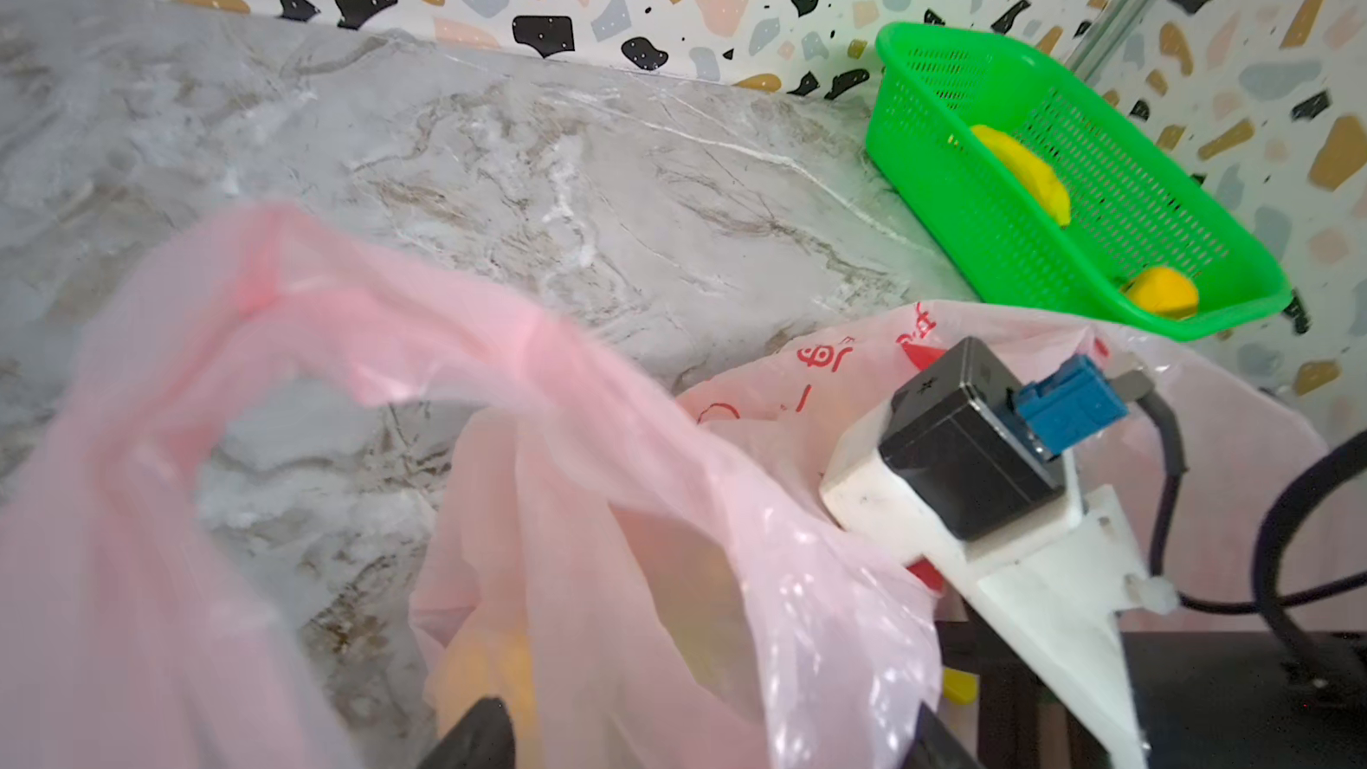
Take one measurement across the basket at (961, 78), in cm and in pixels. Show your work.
Real size ≈ 33.1 cm
Edges: (878, 52), (1198, 337)
Size in pixels = √((1198 - 878)² + (337 - 52)²) = 429 px
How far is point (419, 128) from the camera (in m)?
0.42
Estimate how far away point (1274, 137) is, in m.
0.59
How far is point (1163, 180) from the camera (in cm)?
55.7
